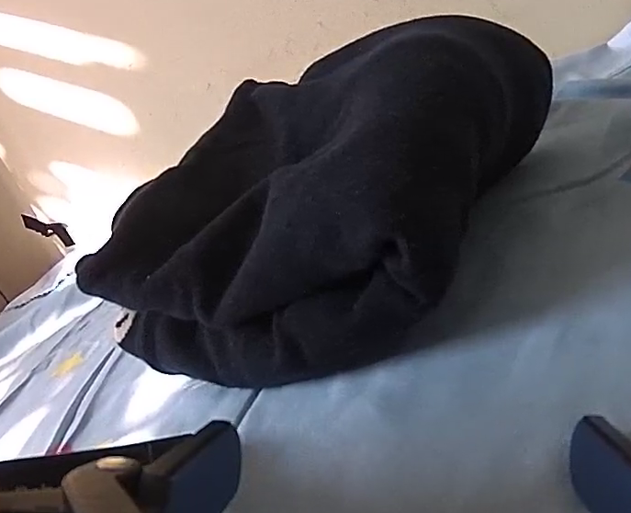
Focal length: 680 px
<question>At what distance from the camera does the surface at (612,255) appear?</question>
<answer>8.3 in from the camera.</answer>
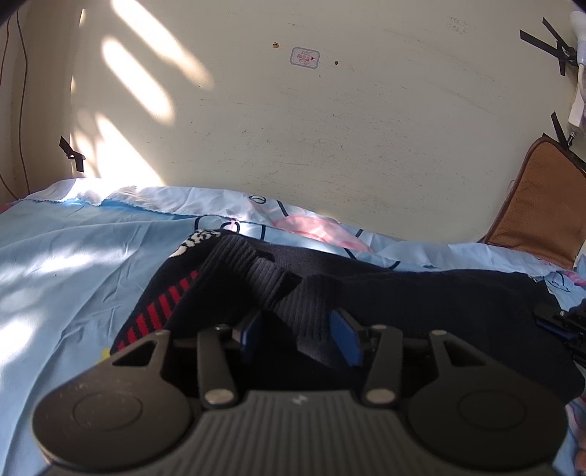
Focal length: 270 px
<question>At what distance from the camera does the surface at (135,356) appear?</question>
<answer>2.9 in from the camera.</answer>
